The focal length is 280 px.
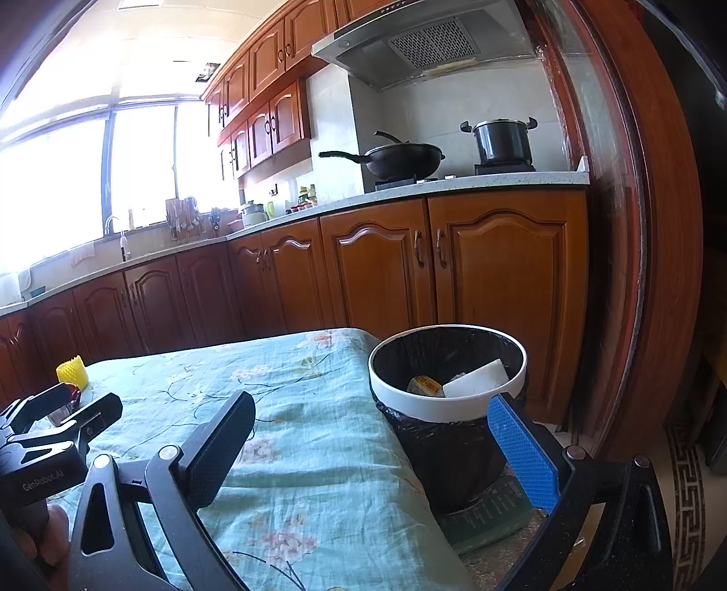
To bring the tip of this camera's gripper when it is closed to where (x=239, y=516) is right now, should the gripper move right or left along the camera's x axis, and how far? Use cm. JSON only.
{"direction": "left", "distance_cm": 10.5}

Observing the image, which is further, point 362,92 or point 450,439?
point 362,92

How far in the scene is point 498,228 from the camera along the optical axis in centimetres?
65.6

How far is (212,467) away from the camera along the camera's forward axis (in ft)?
0.227

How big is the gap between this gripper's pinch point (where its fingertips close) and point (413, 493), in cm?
12.8

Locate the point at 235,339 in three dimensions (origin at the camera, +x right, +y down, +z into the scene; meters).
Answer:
(-0.895, 0.181, 1.710)

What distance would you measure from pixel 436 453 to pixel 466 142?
132.9cm

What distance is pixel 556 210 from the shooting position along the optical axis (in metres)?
0.542

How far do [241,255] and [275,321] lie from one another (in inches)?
18.06

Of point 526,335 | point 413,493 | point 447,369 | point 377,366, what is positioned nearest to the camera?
point 413,493

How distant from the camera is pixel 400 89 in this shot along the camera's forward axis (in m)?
1.160

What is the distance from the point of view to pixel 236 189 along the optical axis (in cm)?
221.3

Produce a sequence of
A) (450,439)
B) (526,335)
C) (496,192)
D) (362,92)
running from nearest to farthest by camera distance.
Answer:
(450,439) < (496,192) < (526,335) < (362,92)

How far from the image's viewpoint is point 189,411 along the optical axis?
31.0 cm

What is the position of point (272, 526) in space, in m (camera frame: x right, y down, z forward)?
(-0.073, 0.161, 0.156)

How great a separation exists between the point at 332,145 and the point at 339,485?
4.788 ft

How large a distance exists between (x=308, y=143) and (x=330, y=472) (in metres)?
1.683

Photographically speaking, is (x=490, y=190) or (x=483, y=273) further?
(x=483, y=273)

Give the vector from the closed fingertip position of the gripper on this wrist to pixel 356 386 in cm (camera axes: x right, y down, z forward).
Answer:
(-1.7, 5.5, 20.5)

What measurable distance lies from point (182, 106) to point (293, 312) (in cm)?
233.6

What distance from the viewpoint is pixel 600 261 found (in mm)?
556

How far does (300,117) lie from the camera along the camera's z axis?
4.134ft

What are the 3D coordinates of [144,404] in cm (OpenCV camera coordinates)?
(-36.2, 14.9, 32.4)

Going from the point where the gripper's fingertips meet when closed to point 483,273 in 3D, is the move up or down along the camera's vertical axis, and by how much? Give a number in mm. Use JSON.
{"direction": "up", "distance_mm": 142}

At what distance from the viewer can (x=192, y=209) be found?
5.449ft

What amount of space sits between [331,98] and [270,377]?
1432 millimetres
